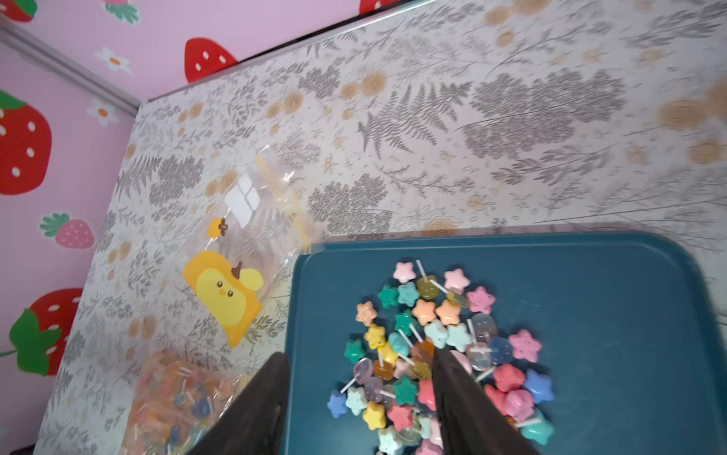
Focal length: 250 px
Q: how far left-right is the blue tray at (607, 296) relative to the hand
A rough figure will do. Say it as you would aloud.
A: Two hundred thirteen millimetres to the right.
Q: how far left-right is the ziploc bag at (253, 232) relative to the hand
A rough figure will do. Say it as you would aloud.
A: One hundred sixty-eight millimetres to the left.
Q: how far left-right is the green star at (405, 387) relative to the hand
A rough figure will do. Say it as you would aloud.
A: Forty-two millimetres to the right.
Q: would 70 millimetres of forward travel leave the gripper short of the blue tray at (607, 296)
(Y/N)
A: Y.
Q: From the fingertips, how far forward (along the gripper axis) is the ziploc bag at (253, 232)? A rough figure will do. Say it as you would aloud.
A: Two hundred eighty-seven millimetres.
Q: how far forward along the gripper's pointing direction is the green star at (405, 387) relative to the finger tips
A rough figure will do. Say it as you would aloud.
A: Eighty-six millimetres.
